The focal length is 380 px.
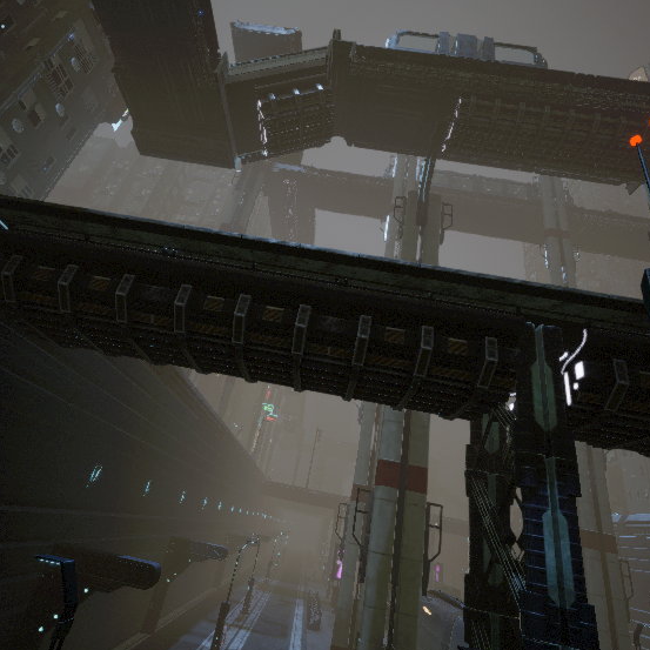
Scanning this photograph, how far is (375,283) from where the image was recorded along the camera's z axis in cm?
864

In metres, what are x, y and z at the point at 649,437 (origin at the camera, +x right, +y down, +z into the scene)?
(7.10, 2.49, 8.29)

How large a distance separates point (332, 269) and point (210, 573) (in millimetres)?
39049

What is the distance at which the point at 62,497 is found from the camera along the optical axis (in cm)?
1263

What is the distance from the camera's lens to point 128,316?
330 inches

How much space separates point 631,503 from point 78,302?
237ft

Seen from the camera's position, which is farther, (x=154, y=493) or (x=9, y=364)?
(x=154, y=493)

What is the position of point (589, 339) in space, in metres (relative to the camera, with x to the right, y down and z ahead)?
(5.54, 0.31, 7.99)

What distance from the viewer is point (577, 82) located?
20373mm

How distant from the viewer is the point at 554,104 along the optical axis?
2075 centimetres

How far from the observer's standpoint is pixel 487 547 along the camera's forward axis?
8.79 m

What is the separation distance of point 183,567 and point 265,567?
45.2 m

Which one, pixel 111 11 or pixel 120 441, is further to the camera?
pixel 111 11

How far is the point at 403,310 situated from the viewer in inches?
322

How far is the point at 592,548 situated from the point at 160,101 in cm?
3813

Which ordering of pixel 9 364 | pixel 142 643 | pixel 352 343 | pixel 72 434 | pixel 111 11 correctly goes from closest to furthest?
1. pixel 352 343
2. pixel 9 364
3. pixel 72 434
4. pixel 111 11
5. pixel 142 643

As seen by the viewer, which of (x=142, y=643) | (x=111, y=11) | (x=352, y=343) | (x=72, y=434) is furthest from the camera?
(x=142, y=643)

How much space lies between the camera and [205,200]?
64.0 m

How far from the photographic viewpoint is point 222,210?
61850 mm

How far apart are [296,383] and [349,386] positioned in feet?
4.55

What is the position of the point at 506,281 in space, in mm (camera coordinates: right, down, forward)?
(3627, -860, 7651)

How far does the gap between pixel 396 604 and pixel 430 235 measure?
61.5 feet

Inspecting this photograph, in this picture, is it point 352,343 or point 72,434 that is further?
point 72,434
